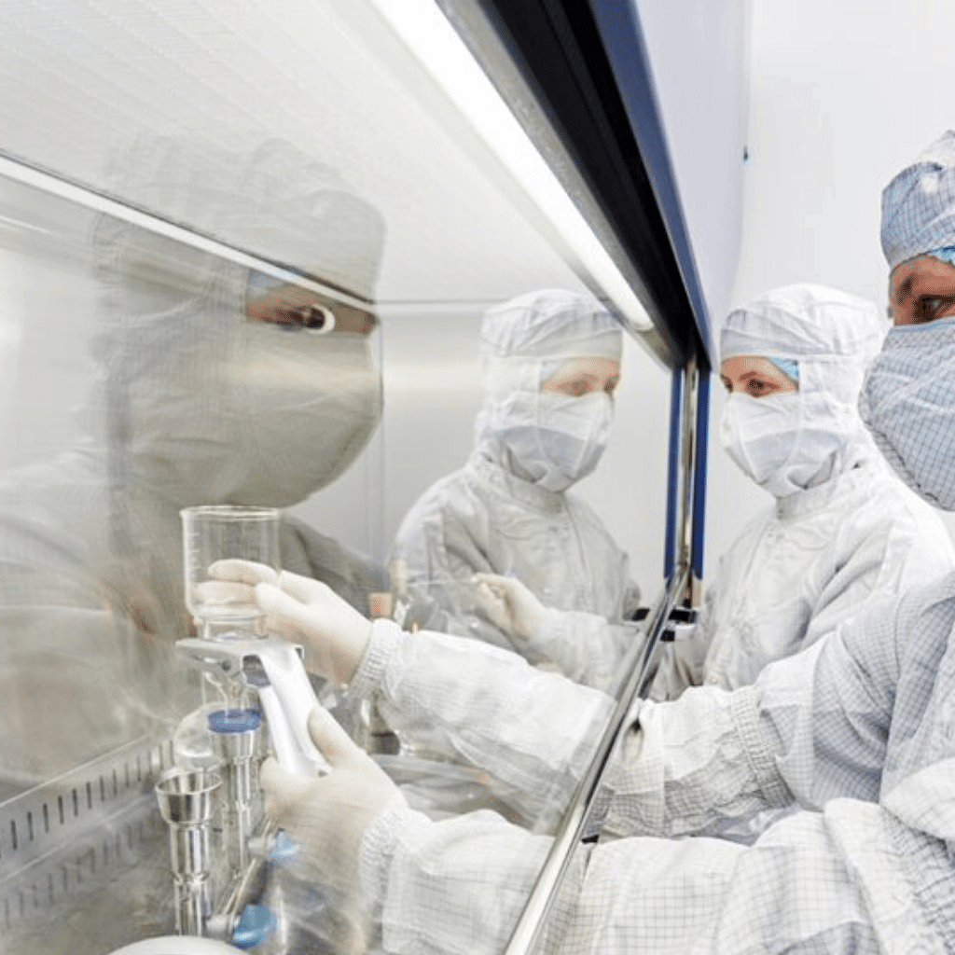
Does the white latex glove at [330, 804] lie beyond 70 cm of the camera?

no

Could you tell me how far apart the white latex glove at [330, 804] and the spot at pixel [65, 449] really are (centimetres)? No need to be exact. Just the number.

23

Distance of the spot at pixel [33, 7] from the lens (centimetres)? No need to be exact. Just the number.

33

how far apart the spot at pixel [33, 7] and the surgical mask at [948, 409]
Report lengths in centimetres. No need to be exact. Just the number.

61

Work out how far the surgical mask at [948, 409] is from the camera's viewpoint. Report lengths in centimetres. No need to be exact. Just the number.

65

